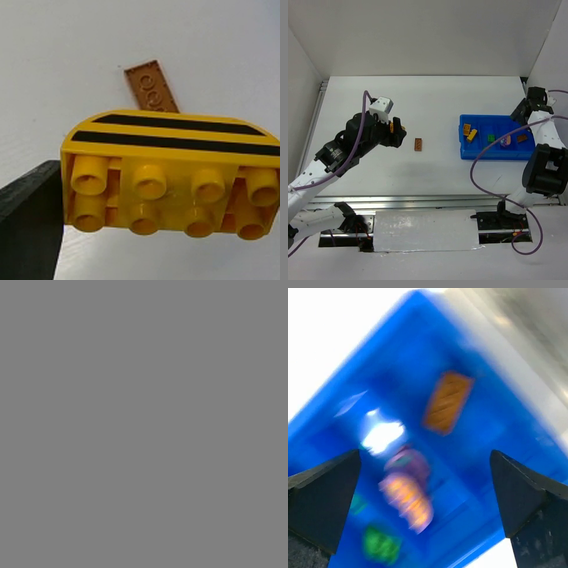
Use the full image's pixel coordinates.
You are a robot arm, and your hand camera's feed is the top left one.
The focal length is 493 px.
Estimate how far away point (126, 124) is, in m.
0.14
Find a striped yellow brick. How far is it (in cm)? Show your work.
Position in the image: (175, 173)
Opposite edges: (174, 230), (180, 114)
Apparent span = √((180 − 174)² + (230 − 114)²) = 116 px
Physical span ≈ 3.4 cm
Depth = focal length × physical span ÷ apparent span = 493 × 3.4 ÷ 116 = 14.5 cm
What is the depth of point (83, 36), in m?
0.44
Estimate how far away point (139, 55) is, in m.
0.45
